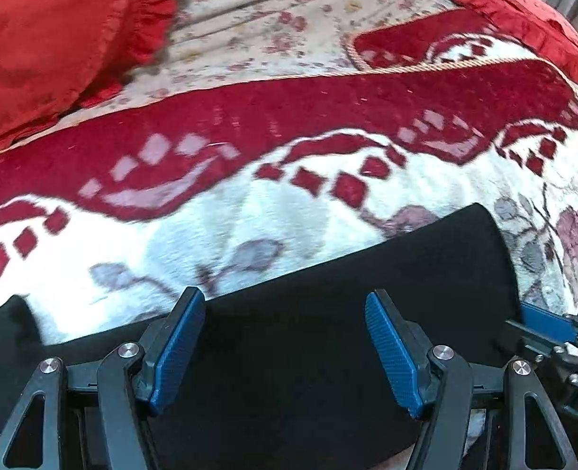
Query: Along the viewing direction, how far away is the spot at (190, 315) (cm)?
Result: 9.9 centimeters
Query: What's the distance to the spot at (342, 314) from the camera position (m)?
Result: 0.140 meters
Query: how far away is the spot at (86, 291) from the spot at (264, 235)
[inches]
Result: 4.6 inches
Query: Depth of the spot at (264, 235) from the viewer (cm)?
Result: 17.4 centimeters
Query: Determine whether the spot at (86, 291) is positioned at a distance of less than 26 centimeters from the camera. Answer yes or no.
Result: yes
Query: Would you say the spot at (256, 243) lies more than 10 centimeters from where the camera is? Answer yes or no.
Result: yes
